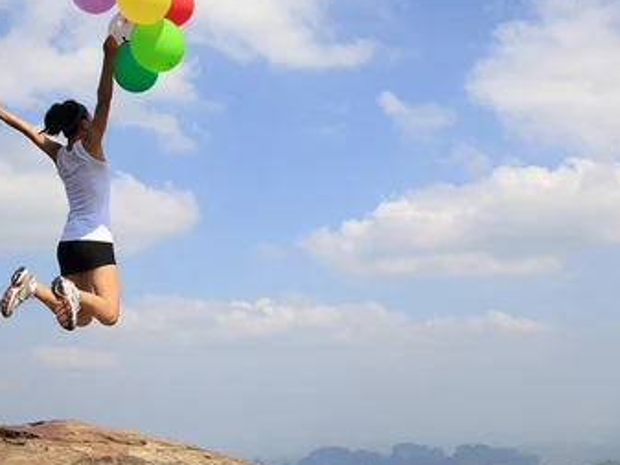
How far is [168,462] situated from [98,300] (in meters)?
2.15

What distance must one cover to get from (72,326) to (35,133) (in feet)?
9.03

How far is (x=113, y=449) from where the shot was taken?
26.6 ft

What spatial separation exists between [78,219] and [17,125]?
175cm

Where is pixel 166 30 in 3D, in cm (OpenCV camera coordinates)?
(-179, -252, 930)

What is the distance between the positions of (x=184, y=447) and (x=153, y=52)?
485 centimetres

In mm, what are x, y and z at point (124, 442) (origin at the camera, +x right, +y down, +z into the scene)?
(-2146, 2420, 8586)

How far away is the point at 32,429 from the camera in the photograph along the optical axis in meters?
8.53

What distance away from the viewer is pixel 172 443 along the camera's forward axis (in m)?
9.15

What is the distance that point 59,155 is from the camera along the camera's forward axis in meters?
9.39

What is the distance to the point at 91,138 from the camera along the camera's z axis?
9038mm

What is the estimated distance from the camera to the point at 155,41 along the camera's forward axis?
917cm

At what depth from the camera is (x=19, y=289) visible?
8506 millimetres

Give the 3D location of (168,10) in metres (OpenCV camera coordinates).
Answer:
(-1.79, -2.81, 9.44)

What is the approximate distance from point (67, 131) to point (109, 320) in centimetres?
241

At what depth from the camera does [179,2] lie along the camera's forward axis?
983 cm

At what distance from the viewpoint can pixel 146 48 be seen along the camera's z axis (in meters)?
9.17

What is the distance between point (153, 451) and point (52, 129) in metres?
4.16
